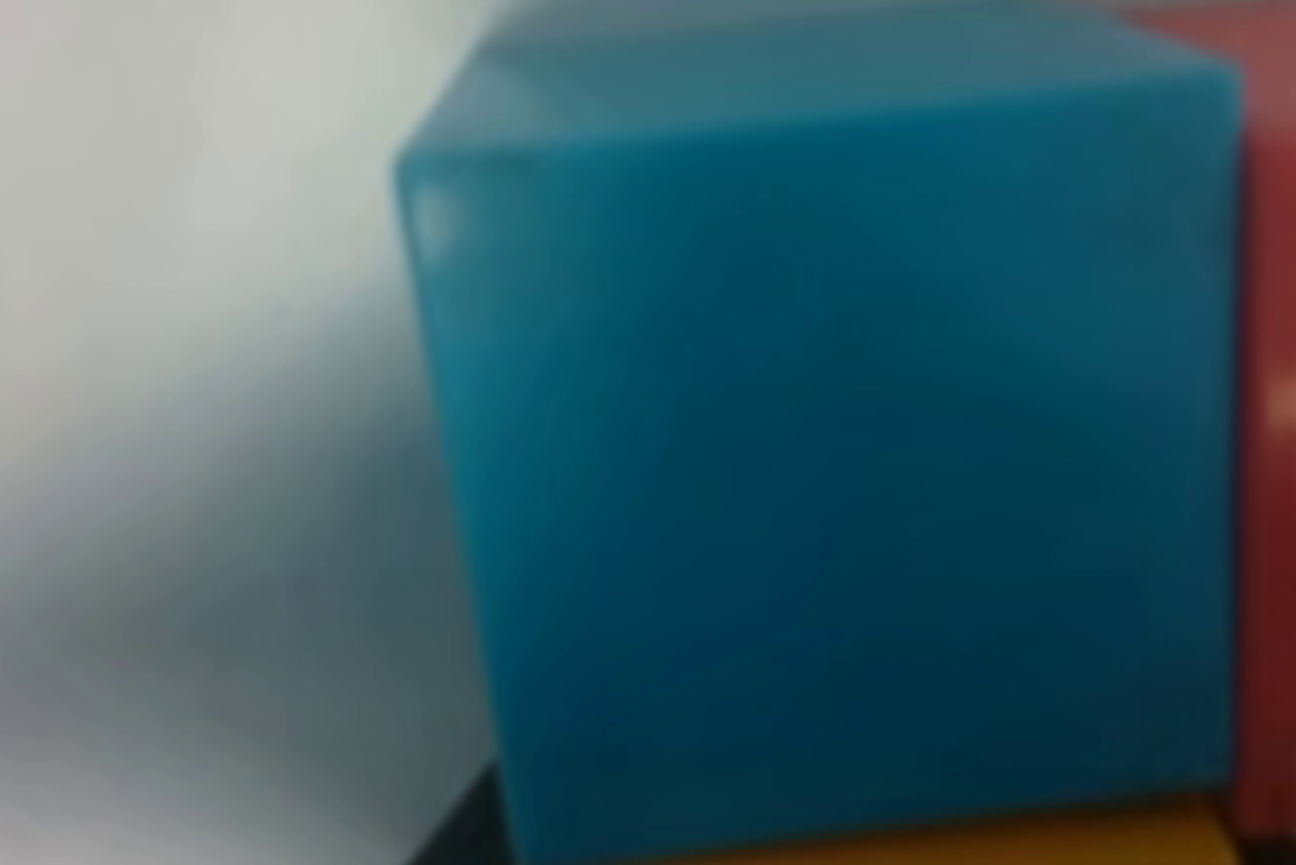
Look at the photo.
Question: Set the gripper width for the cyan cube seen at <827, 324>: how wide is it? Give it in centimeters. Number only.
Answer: 4.6

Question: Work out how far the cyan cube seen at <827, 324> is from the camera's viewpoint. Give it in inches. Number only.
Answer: 3.5

